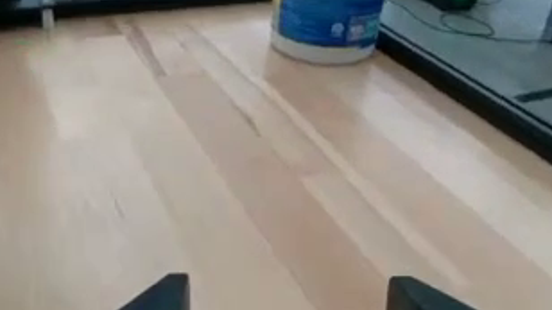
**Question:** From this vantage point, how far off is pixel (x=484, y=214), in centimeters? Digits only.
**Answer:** 39.1

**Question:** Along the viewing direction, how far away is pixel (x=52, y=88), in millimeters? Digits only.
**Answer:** 485

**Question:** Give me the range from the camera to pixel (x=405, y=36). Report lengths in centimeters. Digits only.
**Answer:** 60.8

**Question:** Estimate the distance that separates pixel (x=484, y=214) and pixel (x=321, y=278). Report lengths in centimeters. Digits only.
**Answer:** 13.5

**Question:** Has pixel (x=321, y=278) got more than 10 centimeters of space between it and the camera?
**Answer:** yes

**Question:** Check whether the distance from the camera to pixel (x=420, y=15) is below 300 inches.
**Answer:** yes

